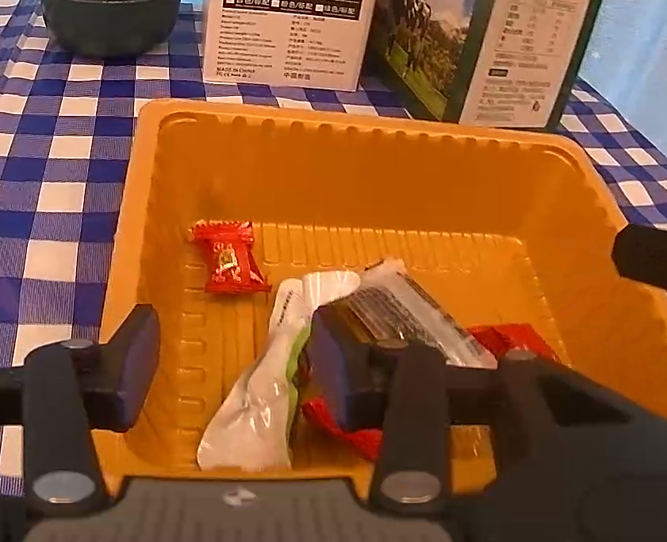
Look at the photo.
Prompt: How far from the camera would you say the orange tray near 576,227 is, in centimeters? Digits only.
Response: 33.9

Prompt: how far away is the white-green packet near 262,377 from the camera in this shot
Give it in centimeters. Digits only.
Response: 24.9

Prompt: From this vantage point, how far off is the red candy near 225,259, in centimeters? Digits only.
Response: 29.6

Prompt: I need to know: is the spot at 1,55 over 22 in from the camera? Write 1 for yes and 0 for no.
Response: 0

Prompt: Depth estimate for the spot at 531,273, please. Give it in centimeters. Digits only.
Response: 36.6

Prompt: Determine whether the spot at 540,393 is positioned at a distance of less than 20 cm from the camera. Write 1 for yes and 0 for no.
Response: 1

